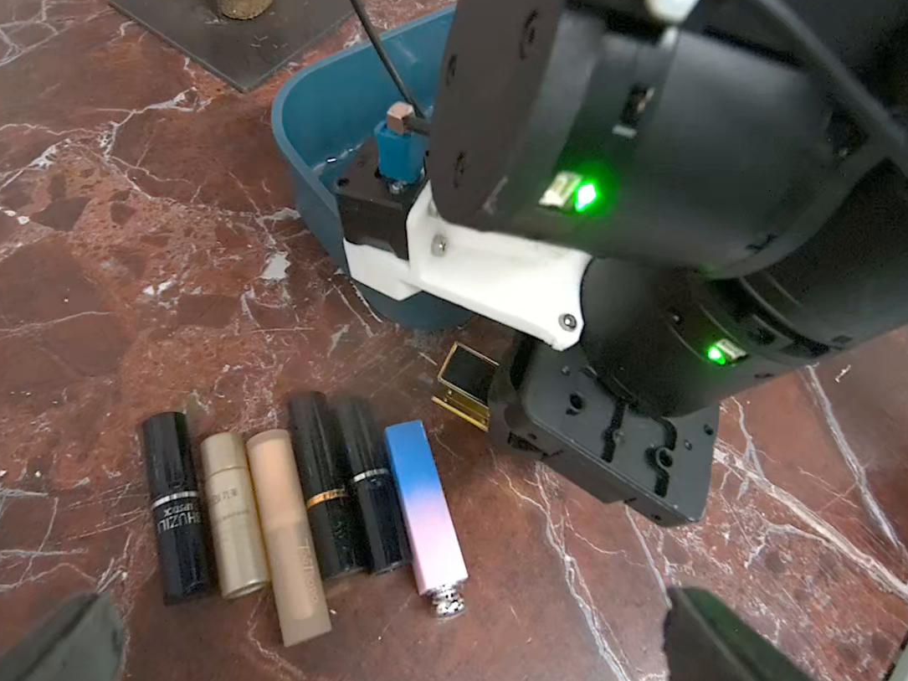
gripper move to the dark metal plate at x=243, y=50 (L/R, U/D, F/B): Left: 11 cm, up: 5 cm, forward: 39 cm
